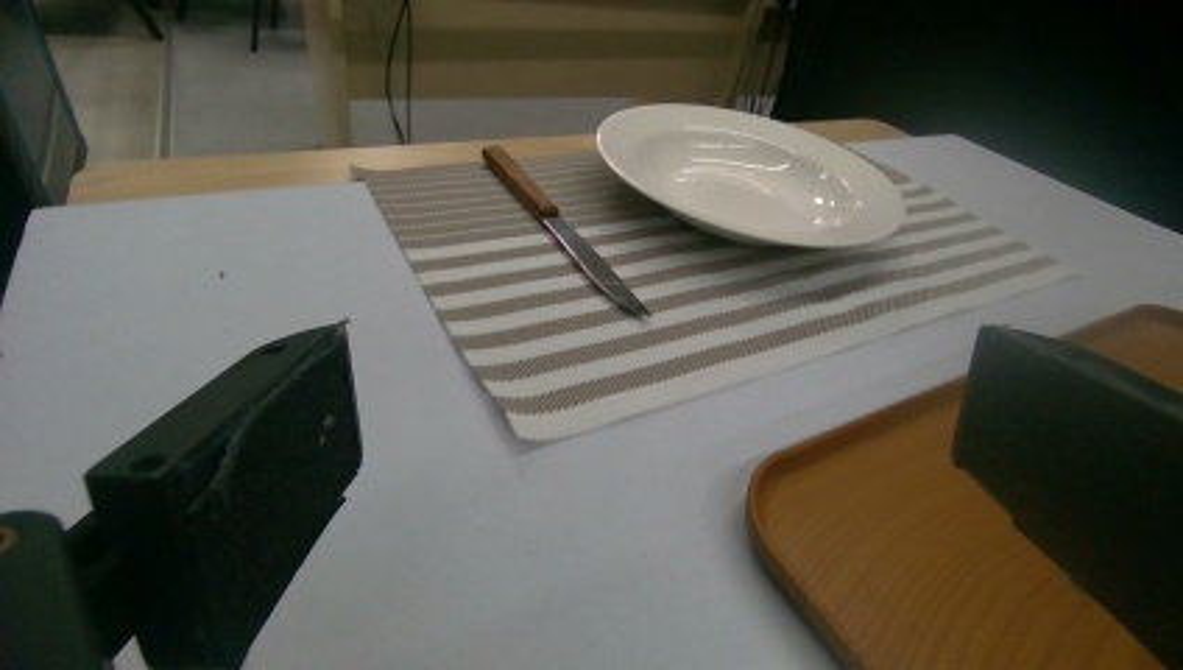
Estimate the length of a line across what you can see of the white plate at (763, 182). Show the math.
Physical span ≈ 20.4 cm
Edges: (601, 129), (898, 227)
Span in the image = sqrt((898 - 601)^2 + (227 - 129)^2) = 313 px
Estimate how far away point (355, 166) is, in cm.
44.8
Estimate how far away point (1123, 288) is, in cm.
43.1
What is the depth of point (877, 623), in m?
0.197
